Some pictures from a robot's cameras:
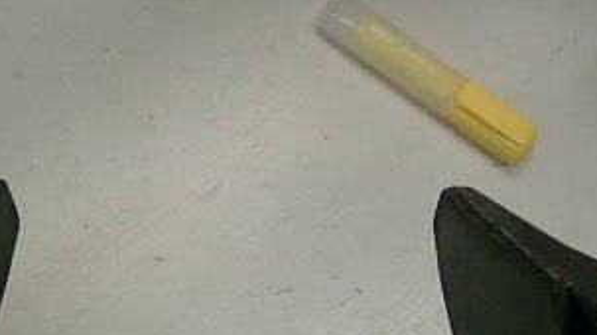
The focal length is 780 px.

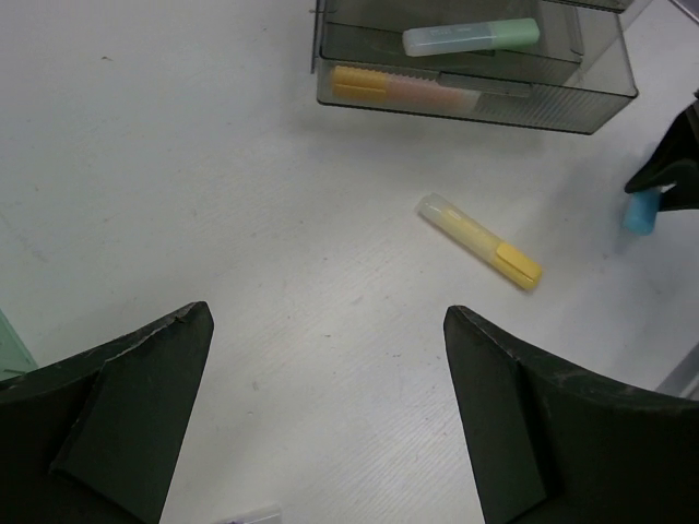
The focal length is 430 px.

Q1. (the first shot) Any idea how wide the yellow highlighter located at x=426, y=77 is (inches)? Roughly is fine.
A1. 1

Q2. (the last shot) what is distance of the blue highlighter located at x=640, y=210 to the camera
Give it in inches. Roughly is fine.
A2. 15

